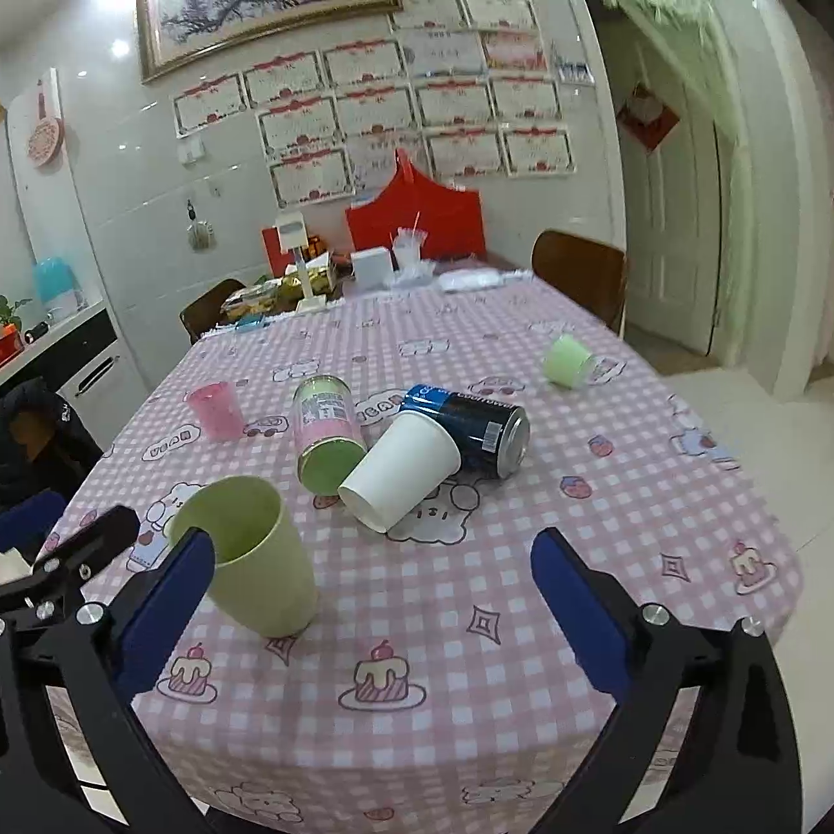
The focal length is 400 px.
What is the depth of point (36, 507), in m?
0.158
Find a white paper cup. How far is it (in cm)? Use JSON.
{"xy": [410, 461], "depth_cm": 31.5}
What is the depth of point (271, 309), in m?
1.000
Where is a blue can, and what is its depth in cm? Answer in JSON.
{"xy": [489, 432], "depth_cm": 32.0}
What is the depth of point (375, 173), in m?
1.174
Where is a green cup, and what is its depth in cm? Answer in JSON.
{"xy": [263, 584], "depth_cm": 21.0}
